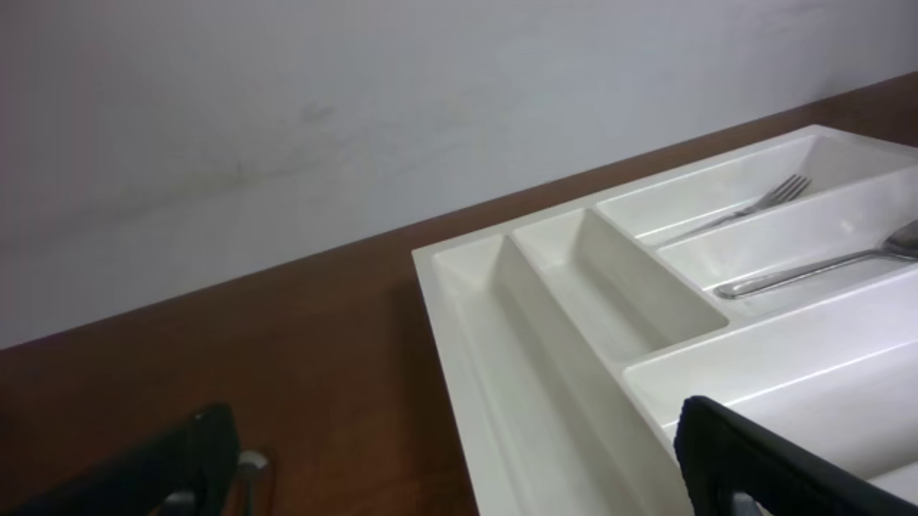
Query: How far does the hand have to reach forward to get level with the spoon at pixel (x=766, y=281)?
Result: about 25.1 cm
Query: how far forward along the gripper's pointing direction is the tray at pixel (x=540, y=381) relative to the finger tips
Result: about 19.1 cm
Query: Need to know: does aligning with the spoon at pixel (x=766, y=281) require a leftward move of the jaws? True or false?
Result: false
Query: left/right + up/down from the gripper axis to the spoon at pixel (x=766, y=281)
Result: right by 24.2 cm, then down by 10.5 cm
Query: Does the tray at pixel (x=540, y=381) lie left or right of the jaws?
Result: right
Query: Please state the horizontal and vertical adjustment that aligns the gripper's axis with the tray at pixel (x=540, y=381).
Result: right by 5.7 cm, then down by 15.4 cm
